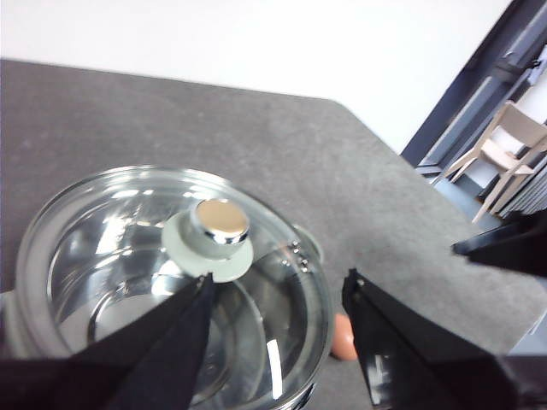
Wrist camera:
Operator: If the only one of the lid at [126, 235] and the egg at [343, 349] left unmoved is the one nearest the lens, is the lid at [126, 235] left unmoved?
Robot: No.
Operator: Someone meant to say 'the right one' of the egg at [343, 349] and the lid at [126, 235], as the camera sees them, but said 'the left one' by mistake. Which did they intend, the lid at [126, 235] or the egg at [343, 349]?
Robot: The egg.
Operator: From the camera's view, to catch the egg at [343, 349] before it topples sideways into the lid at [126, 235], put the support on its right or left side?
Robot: Left.
